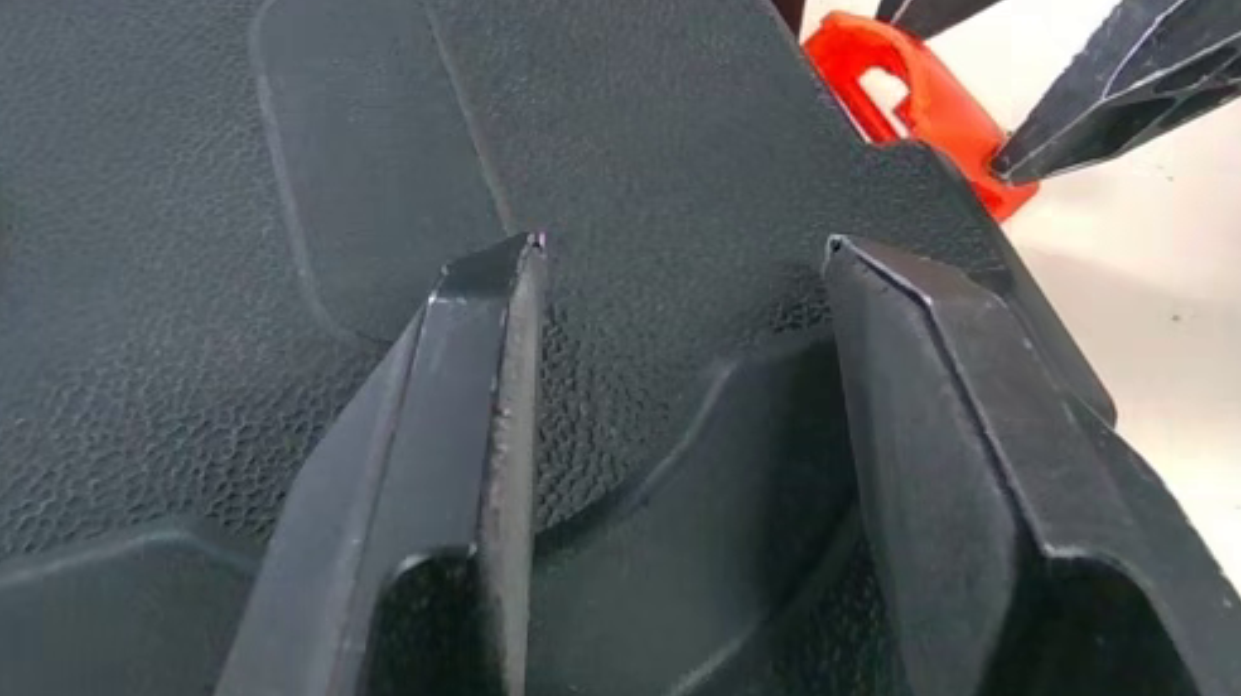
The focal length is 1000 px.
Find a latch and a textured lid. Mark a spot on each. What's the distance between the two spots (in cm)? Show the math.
Latch: pixel (894, 79), depth ≈ 15.0 cm
Textured lid: pixel (306, 64), depth ≈ 11.8 cm
Gap across the image ≈ 7.9 cm
Depth gap = 15.0 − 11.8 = 3.2 cm
Distance = √(gap across the image² + depth gap²) = √(7.9² + 3.2²) = 8.5 cm
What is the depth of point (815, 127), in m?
0.12
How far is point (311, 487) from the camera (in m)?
0.06
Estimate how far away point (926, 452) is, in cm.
6.8
